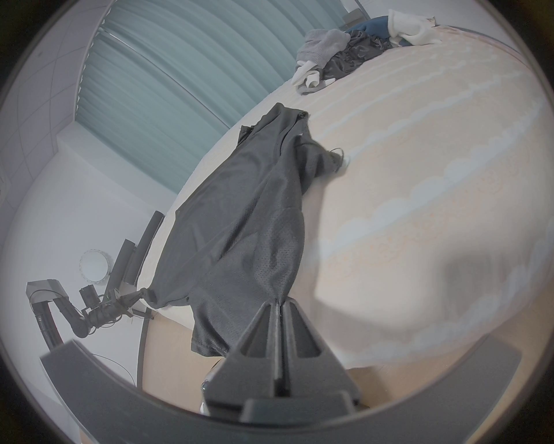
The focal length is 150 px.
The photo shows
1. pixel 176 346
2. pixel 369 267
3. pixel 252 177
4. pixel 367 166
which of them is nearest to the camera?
pixel 369 267

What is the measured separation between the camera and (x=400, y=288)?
61 mm

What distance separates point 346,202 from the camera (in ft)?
0.350

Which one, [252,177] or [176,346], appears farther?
[176,346]

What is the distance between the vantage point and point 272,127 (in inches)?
11.95

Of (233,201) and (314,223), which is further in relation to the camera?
(233,201)

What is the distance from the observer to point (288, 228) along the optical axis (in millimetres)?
108

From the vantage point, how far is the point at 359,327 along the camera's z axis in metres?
0.066

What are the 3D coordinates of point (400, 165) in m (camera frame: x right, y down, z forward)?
(0.091, -0.042, 0.087)

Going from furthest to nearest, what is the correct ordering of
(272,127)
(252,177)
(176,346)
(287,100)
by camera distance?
(176,346)
(287,100)
(272,127)
(252,177)

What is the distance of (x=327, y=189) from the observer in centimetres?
12.5

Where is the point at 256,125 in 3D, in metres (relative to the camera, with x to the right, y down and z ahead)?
(-0.057, -0.271, 0.376)

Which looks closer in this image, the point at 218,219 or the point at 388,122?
the point at 388,122

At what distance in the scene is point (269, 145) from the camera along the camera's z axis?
0.254 m

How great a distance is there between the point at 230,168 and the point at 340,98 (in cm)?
27.1

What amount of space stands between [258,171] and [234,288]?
0.568 feet

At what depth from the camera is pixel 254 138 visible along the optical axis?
0.348 metres

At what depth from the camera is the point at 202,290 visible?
0.155 metres

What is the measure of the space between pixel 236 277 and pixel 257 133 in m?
0.352

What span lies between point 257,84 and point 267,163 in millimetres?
1571

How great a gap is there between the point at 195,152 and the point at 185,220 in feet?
6.123

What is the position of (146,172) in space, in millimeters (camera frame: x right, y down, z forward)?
(-2156, -819, 1921)

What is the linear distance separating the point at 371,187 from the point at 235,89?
1.772m
